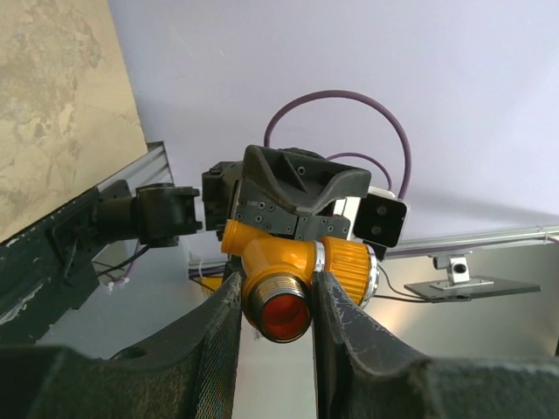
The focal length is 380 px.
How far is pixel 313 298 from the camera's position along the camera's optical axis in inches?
5.18

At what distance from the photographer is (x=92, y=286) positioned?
0.532 meters

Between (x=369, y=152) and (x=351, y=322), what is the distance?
728 millimetres

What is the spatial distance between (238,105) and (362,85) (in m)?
0.249

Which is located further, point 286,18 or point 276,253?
point 286,18

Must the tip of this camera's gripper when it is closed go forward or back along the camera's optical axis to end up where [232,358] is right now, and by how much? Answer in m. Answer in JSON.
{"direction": "back", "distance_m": 0.044}

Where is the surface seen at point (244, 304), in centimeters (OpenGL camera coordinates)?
(-1.2, -3.3, -13.1)

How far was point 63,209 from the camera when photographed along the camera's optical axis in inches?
19.66

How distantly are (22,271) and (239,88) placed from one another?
0.490 m

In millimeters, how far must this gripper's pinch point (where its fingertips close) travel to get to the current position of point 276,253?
12

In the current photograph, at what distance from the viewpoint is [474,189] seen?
0.793 metres

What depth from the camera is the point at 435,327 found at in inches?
100.52

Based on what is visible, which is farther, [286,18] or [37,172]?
[286,18]

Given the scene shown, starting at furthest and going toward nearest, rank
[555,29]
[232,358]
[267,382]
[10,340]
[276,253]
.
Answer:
[267,382] > [555,29] > [10,340] > [276,253] > [232,358]

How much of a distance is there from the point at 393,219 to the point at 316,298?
0.213 metres

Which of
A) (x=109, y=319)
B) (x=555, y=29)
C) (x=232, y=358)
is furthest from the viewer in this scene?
(x=555, y=29)

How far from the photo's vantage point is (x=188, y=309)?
0.867 m

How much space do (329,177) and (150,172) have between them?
1.869ft

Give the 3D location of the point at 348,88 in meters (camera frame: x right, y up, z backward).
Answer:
(0.136, 0.237, -0.732)

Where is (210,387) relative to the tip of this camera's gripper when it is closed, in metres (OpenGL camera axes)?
(-0.016, -0.010, 0.071)

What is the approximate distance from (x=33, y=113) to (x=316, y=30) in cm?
48.2

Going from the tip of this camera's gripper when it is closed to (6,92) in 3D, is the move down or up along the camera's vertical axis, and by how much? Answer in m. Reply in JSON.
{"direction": "up", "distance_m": 0.155}

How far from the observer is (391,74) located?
0.717m

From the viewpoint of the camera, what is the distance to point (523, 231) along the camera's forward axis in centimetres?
81.9

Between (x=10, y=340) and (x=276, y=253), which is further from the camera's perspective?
(x=10, y=340)

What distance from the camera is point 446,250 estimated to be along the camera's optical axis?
83.4cm

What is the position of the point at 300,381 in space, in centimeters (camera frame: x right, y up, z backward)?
(17.7, -138.9, -300.8)
